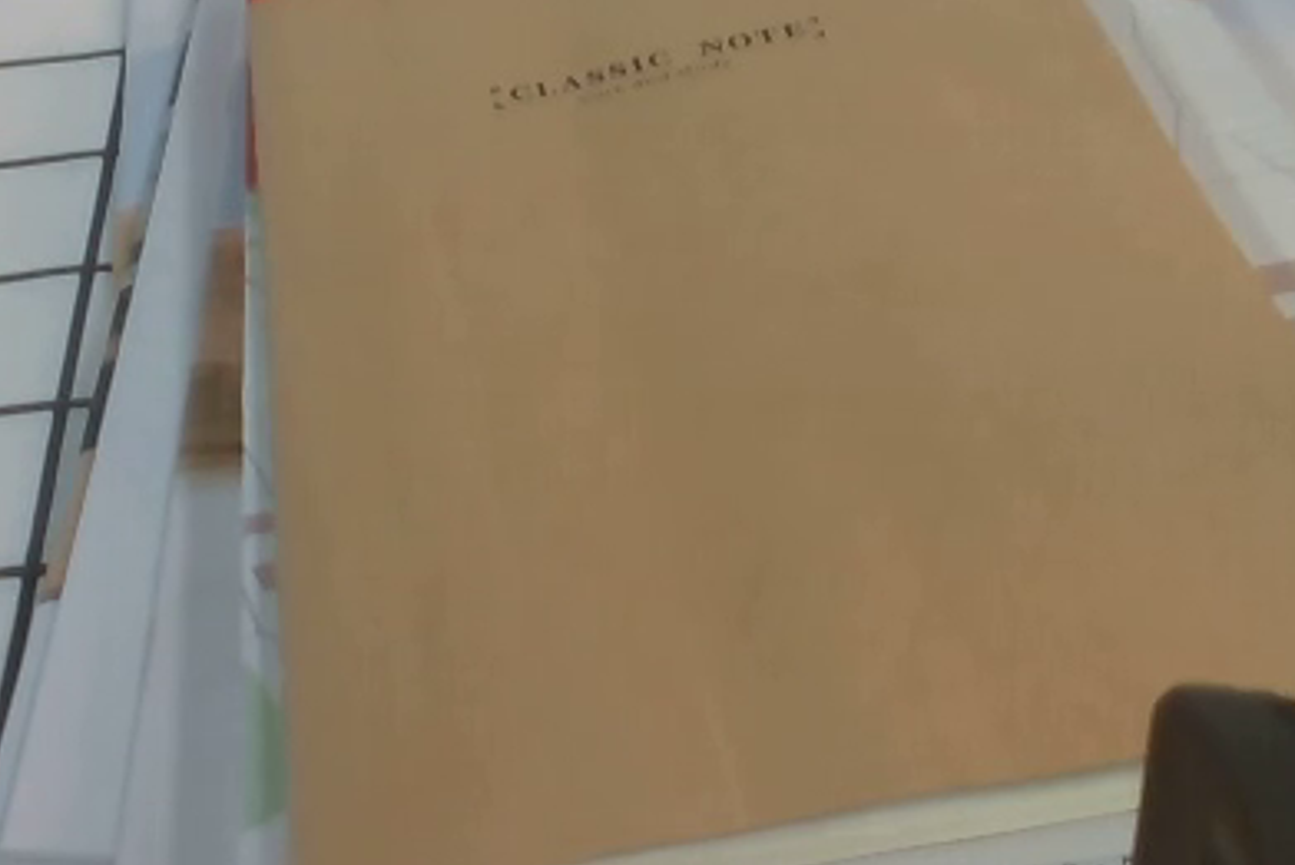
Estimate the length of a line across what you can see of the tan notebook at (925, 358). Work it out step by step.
Physical span ≈ 14.0 cm
Opposite edges: (274, 436), (1280, 316)
Apparent span = √((1280 − 274)² + (436 − 316)²) = 1013 px
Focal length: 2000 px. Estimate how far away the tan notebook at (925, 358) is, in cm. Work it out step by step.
Distance from the camera = focal length × physical span / apparent span = 2000 × 14.0 / 1013 = 27.6 cm
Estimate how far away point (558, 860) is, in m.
0.23
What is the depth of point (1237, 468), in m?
0.26
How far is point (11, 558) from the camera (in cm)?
31.7
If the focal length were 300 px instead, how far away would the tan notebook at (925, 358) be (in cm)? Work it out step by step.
Distance from the camera = focal length × physical span / apparent span = 300 × 14.0 / 1013 = 4.1 cm
